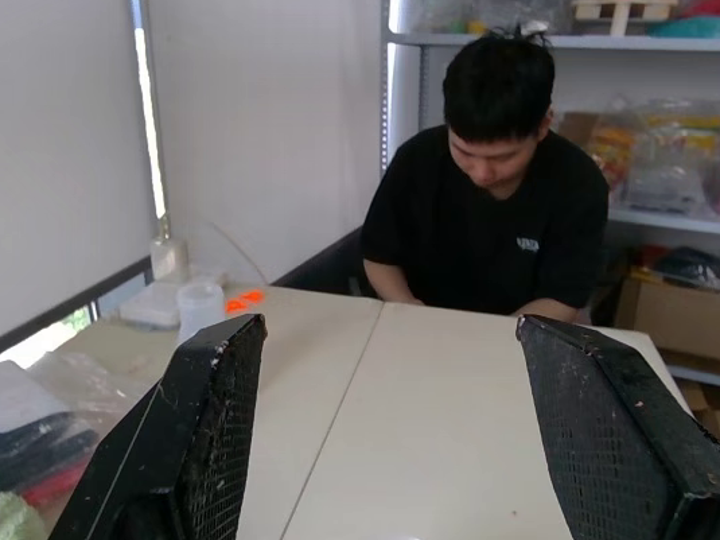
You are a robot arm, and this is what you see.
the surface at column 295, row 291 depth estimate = 0.868 meters
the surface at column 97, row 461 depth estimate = 0.060 meters
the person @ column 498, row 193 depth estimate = 1.010 meters
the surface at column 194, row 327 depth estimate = 0.547 meters
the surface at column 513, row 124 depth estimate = 0.844 meters
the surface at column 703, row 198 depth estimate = 1.514 meters
